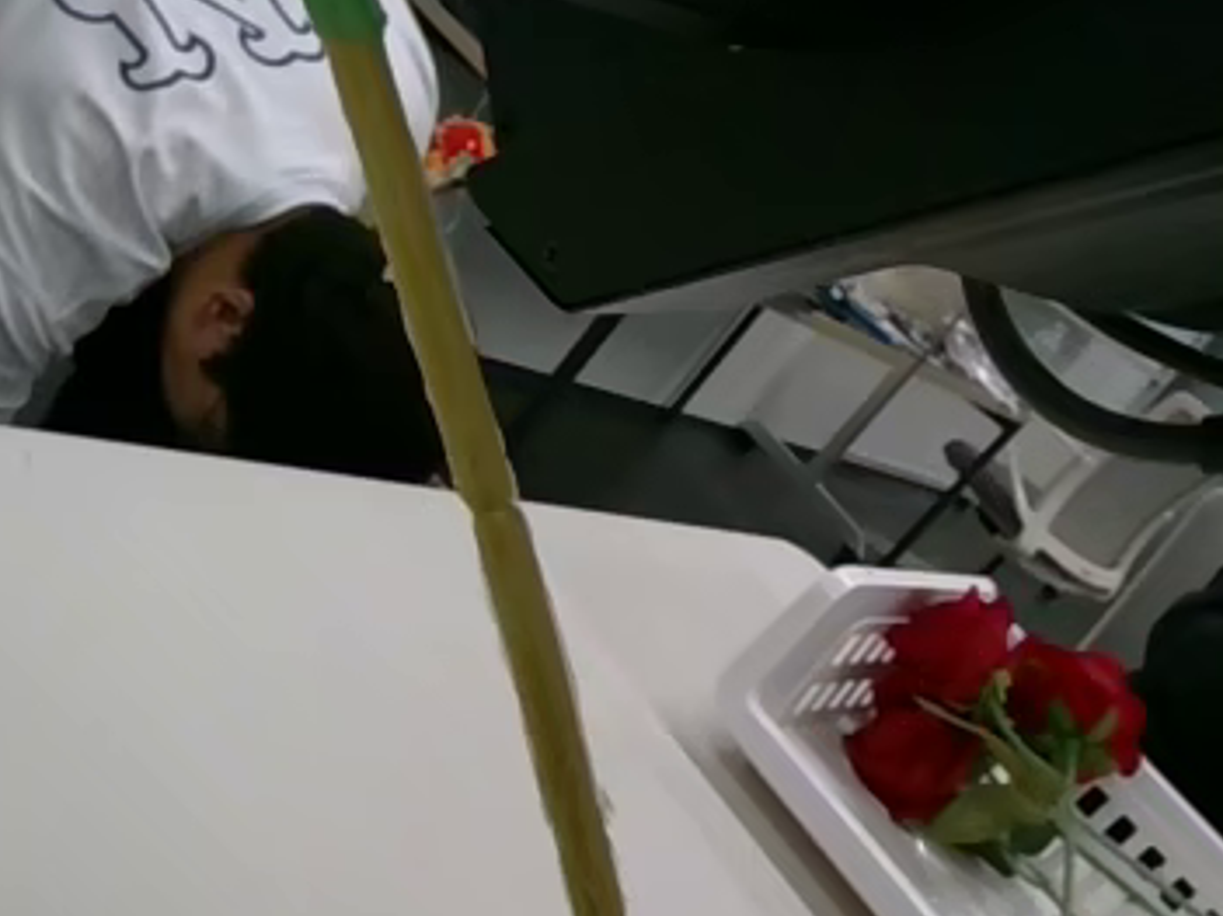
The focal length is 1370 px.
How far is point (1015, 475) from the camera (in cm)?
352.2
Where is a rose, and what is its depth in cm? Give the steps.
Location: (959, 646)
Edges: (895, 652), (1010, 647)
Apparent size = √((1010 - 895)² + (652 - 647)²) = 115 px
Real size ≈ 6.6 cm
Distance = focal length × real size / apparent size = 1370 × 6.6 / 115 = 78.6 cm
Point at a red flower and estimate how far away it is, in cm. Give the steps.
Location: (914, 764)
Edges: (876, 718), (952, 795)
Apparent size = √((952 - 876)² + (795 - 718)²) = 108 px
Real size ≈ 6.2 cm
Distance = focal length × real size / apparent size = 1370 × 6.2 / 108 = 78.6 cm
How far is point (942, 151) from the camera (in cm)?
10.8
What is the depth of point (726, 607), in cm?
92.8
